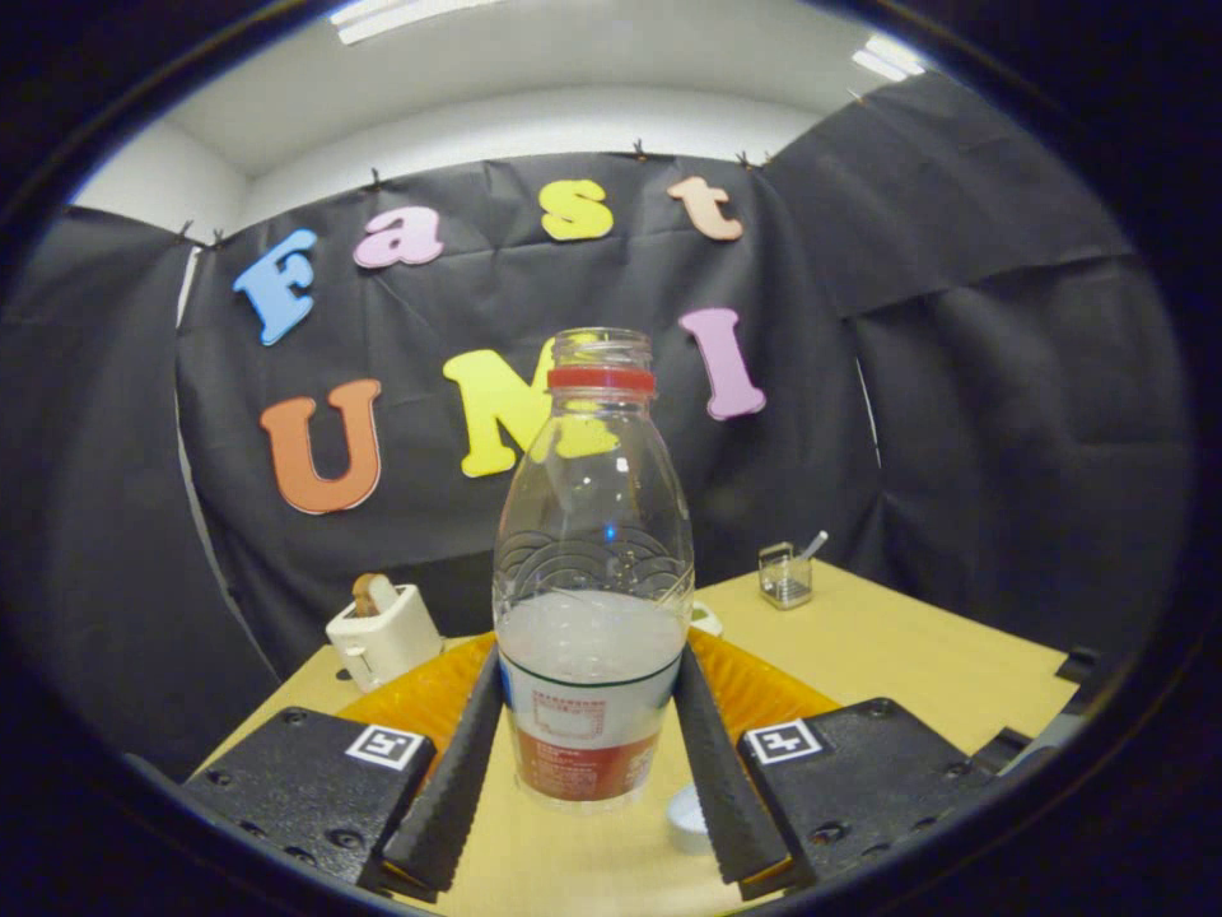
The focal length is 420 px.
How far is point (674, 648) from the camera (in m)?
0.107
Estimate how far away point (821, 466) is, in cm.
93.3
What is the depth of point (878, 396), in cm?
89.5
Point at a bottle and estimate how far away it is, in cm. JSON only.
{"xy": [591, 555], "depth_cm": 10.0}
